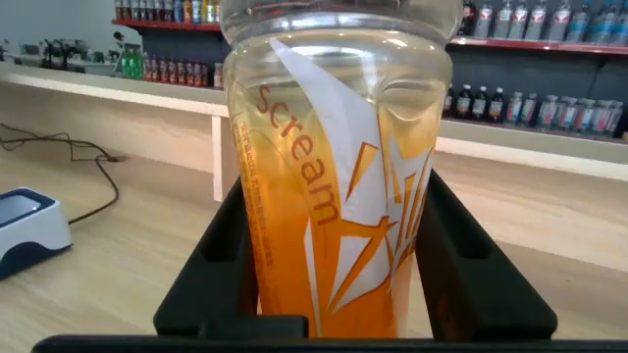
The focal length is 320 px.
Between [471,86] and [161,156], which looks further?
[471,86]

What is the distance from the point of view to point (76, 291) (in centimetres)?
31.3

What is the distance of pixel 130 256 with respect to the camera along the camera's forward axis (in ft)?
1.21

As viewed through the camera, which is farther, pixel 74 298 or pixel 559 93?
pixel 559 93

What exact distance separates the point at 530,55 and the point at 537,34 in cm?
15.1

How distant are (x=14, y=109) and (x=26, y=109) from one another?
0.06 m

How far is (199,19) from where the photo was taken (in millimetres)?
1943

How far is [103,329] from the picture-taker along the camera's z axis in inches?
10.89

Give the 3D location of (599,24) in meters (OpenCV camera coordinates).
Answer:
(1.141, -0.617, 1.275)

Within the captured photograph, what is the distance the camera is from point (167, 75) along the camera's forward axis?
2113 millimetres

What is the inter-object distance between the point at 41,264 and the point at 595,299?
2.016 feet

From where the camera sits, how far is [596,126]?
135.5 centimetres

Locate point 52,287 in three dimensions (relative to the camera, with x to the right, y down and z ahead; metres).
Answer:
(-0.260, 0.109, 0.317)

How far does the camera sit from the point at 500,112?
4.997 feet

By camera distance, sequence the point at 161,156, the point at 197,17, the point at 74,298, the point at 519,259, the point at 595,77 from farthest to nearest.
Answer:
the point at 197,17, the point at 595,77, the point at 161,156, the point at 519,259, the point at 74,298

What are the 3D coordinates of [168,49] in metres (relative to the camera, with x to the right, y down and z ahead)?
(-1.024, -0.907, 2.244)

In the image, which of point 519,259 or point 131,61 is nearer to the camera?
point 519,259

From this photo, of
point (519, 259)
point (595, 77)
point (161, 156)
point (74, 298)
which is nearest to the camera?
point (74, 298)

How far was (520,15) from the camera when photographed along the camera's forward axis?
1.38m

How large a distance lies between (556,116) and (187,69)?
80.77 inches

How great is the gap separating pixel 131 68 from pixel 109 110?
1742 mm

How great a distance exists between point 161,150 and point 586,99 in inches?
71.39

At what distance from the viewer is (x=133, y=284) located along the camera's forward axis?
326mm
